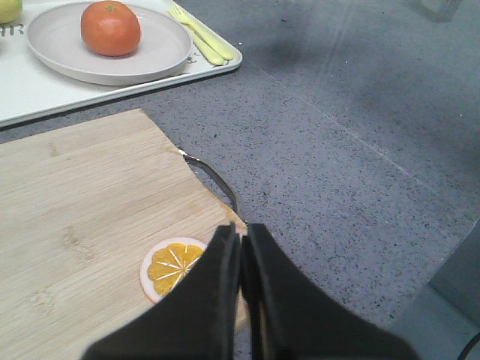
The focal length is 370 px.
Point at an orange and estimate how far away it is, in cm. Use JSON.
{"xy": [110, 29], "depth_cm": 43.7}
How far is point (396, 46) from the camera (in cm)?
69.8
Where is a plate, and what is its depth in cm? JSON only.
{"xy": [54, 37], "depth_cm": 47.8}
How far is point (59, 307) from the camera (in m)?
0.23
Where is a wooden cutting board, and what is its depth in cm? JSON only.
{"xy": [95, 190], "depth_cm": 30.4}
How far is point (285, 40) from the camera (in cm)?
63.0
